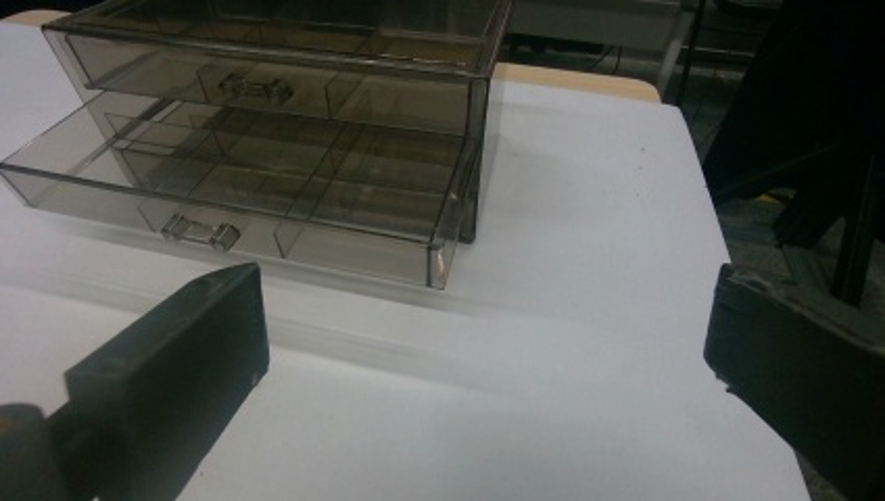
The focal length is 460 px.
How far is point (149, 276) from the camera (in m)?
0.253
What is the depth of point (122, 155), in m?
0.281
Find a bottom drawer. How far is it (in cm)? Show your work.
Location: (326, 193)
Edges: (34, 141), (462, 215)
Size in the image = √((462 - 34)² + (215 - 141)²) = 434 px
True size ≈ 22.5 cm
Depth = focal length · true size / size in the image = 460 · 22.5 / 434 = 23.8 cm
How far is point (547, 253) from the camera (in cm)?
27.4
